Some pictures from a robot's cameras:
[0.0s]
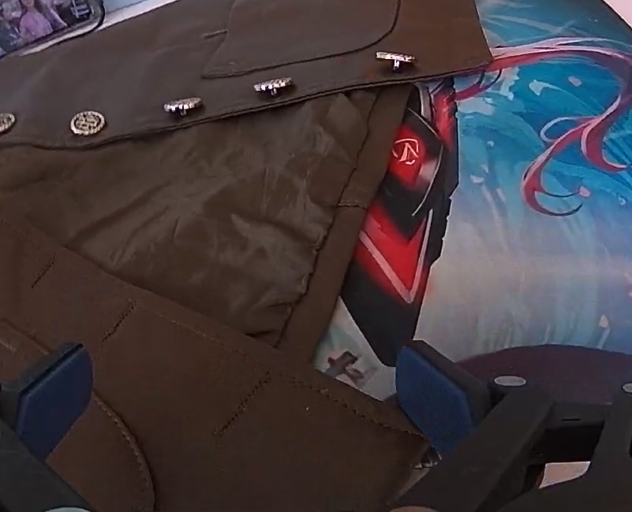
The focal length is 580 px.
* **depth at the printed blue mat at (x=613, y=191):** 203 millimeters.
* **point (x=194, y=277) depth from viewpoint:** 215 millimeters.
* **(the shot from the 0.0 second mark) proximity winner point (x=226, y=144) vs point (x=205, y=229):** Point (x=205, y=229).
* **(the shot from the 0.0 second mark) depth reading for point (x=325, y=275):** 204 millimeters.
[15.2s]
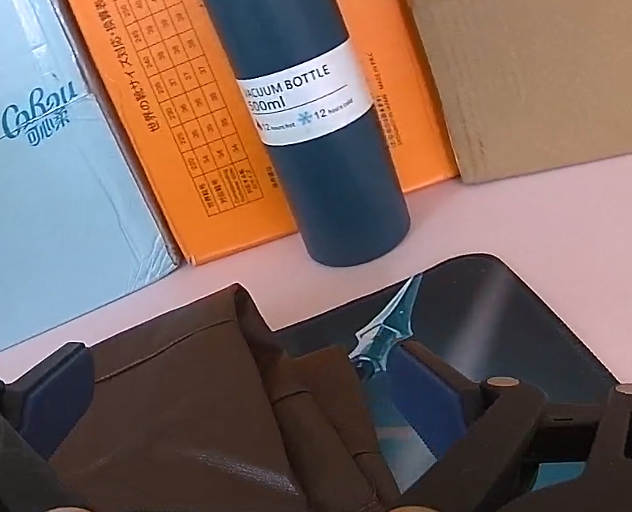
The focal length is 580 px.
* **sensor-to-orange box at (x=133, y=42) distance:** 340 millimeters.
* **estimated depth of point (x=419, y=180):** 389 millimeters.
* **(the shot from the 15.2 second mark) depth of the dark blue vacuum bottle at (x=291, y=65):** 286 millimeters.
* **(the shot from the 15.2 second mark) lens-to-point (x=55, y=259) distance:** 381 millimeters.
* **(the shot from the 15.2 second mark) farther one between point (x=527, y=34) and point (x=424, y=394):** Point (x=527, y=34).
